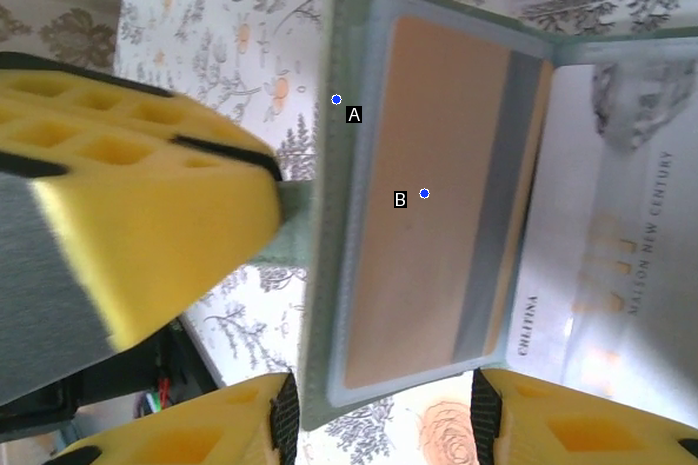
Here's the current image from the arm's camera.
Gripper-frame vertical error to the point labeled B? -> Up: 3.2 cm
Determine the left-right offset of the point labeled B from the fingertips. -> Right: 0.9 cm
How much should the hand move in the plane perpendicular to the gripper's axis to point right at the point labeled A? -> Left: 0.9 cm, then up: 5.5 cm
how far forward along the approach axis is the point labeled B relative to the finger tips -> 2.7 cm
